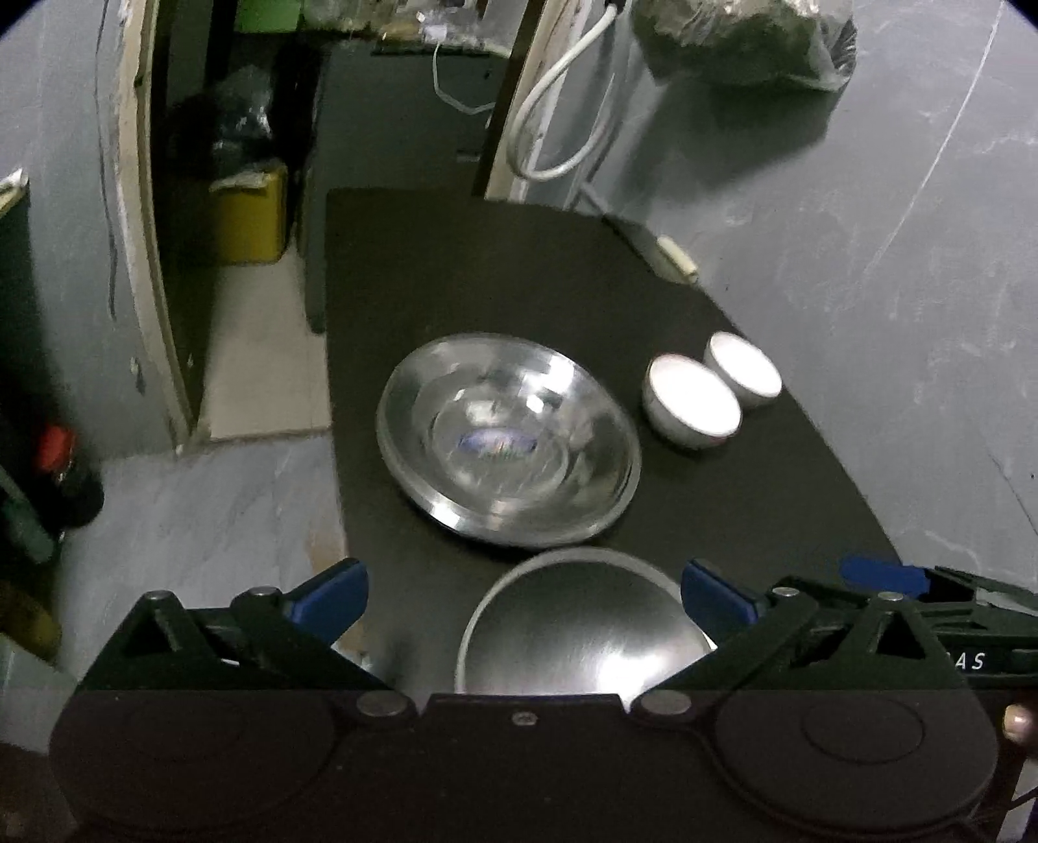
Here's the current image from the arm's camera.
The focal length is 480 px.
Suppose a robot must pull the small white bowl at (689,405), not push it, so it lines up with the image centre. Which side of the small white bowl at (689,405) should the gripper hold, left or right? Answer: Left
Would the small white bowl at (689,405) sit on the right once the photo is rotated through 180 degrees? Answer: No
